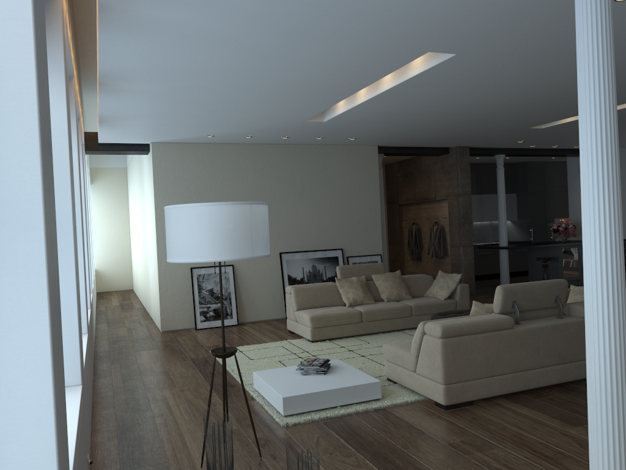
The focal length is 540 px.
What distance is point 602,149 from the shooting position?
2447mm

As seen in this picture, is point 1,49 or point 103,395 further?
point 103,395

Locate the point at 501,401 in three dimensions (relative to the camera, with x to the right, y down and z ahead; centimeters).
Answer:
(159, 140, 457)

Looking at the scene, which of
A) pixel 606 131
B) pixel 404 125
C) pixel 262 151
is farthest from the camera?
pixel 262 151

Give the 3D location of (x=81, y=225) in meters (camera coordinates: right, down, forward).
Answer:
(-2.09, -0.09, 4.91)

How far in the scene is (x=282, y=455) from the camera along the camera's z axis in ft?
12.1

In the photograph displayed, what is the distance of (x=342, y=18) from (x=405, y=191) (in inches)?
353

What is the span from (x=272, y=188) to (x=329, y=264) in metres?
1.67

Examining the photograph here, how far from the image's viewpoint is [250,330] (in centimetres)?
833

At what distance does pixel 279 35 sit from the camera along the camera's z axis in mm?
4089

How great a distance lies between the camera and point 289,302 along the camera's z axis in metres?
7.87

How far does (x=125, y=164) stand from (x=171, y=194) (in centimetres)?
761

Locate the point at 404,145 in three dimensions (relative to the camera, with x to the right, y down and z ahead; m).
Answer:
(1.73, -1.68, 10.27)

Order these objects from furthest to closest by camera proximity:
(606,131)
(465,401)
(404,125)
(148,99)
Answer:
(404,125) > (148,99) > (465,401) > (606,131)

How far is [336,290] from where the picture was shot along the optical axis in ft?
26.0

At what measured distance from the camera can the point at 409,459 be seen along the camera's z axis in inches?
139

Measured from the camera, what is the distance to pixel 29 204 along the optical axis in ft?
4.86

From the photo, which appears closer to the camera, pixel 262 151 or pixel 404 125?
pixel 404 125

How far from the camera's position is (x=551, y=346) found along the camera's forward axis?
4795 millimetres

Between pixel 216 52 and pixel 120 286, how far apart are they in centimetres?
1228

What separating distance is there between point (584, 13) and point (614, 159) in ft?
2.22

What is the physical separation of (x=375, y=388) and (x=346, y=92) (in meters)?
3.15
